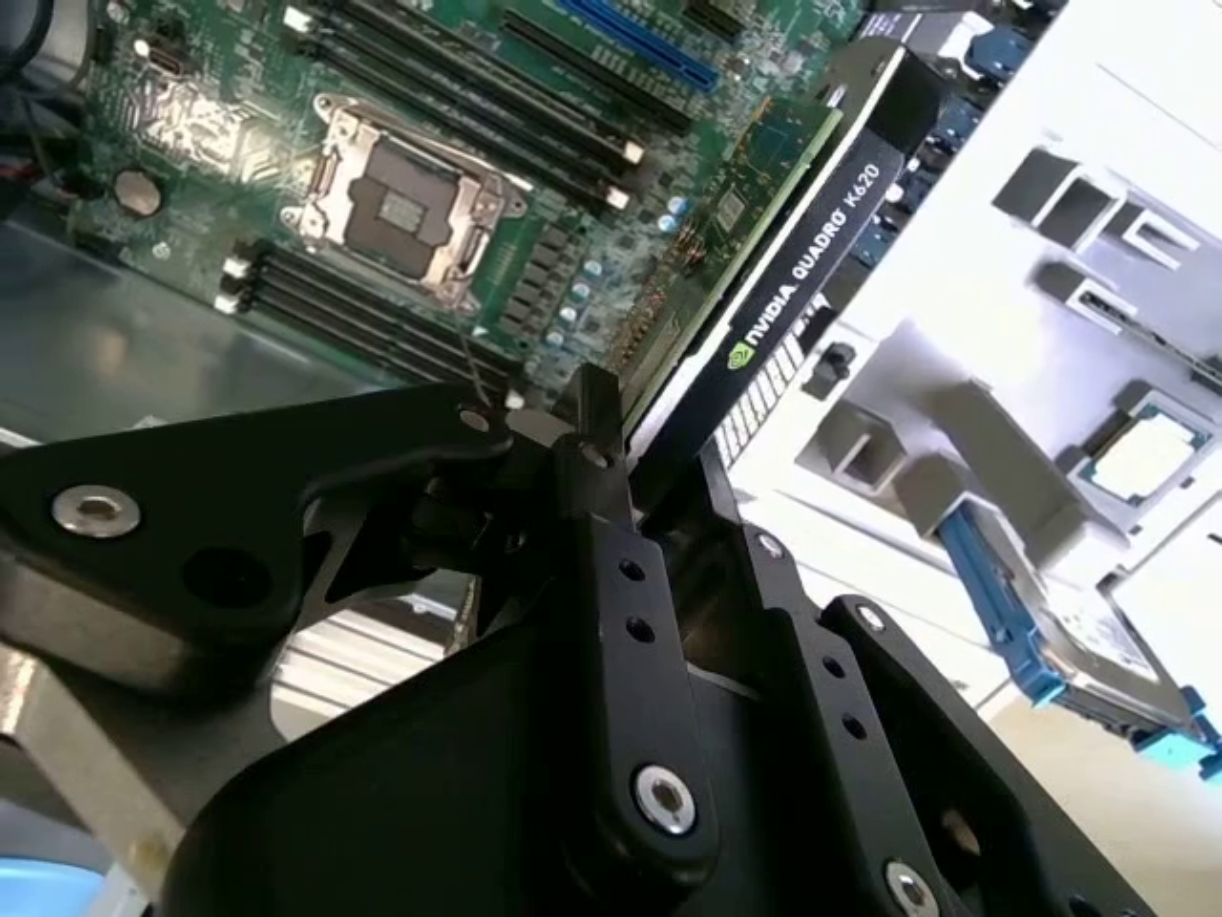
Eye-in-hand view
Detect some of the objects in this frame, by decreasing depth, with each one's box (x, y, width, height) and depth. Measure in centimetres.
1. black RAM slot: [258, 267, 250, 123]; 39.0 cm
2. black RAM slot: [260, 248, 261, 128]; 36.8 cm
3. computer processor: [281, 94, 250, 214]; 35.4 cm
4. green computer motherboard: [71, 0, 792, 401]; 35.0 cm
5. blue plastic object: [938, 504, 127, 203]; 34.2 cm
6. black RAM slot: [315, 42, 292, 174]; 32.6 cm
7. black RAM slot: [330, 0, 312, 172]; 32.5 cm
8. black RAM slot: [327, 29, 282, 154]; 31.9 cm
9. blue plastic object: [559, 0, 159, 92]; 31.7 cm
10. black RAM slot: [502, 10, 191, 124]; 31.5 cm
11. blue plastic object: [852, 220, 47, 49]; 23.6 cm
12. blue plastic object: [901, 168, 37, 44]; 23.5 cm
13. blue plastic object: [930, 96, 53, 57]; 21.9 cm
14. blue plastic object: [966, 27, 67, 57]; 21.1 cm

